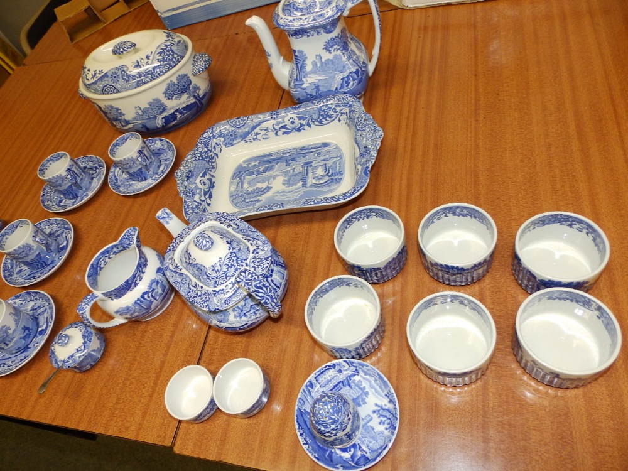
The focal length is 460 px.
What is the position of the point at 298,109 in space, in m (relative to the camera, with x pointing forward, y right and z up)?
(1.14, -0.04, 0.31)

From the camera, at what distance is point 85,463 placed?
1.70 metres

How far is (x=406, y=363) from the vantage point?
78 cm

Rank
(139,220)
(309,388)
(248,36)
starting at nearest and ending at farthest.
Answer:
(309,388), (139,220), (248,36)

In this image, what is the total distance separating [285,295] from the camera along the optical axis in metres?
0.92

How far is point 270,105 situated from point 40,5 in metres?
2.62

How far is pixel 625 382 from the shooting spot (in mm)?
686

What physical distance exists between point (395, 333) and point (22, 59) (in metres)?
3.05

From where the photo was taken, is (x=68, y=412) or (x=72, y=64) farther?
(x=72, y=64)

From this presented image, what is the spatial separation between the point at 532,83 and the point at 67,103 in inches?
56.4

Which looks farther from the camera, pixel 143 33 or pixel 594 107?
pixel 143 33

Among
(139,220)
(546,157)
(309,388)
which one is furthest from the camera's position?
(139,220)

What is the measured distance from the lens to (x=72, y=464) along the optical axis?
1715 mm

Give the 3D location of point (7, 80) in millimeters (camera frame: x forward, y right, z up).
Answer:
(1761, -1168, 591)

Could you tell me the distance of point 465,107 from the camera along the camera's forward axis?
43.5 inches

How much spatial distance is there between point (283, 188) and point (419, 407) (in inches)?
22.3

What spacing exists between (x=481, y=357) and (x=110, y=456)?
1527 mm

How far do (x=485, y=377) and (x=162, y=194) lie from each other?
2.82 feet

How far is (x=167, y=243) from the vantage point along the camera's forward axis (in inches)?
42.1

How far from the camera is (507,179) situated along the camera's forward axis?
0.96m

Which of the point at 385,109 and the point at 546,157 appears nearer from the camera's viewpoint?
the point at 546,157

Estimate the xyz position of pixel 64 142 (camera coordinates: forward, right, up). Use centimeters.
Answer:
(143, -77, 29)

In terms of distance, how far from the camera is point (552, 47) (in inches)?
45.5
